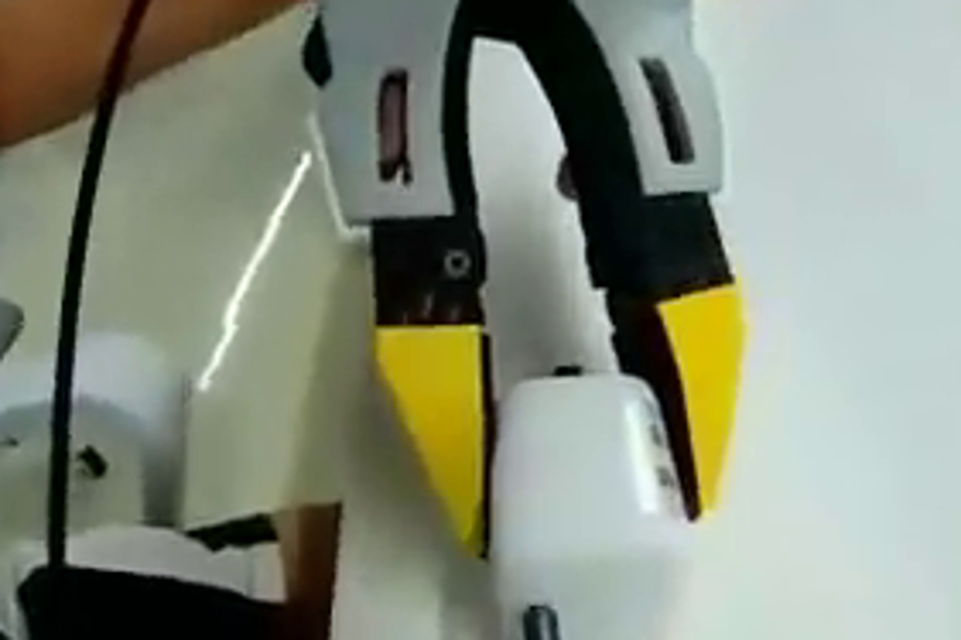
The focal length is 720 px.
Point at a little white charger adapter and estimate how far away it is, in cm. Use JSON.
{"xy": [589, 518], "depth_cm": 12.8}
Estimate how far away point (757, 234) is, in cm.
27.2
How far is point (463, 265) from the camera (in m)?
0.142
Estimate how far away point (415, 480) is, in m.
0.182
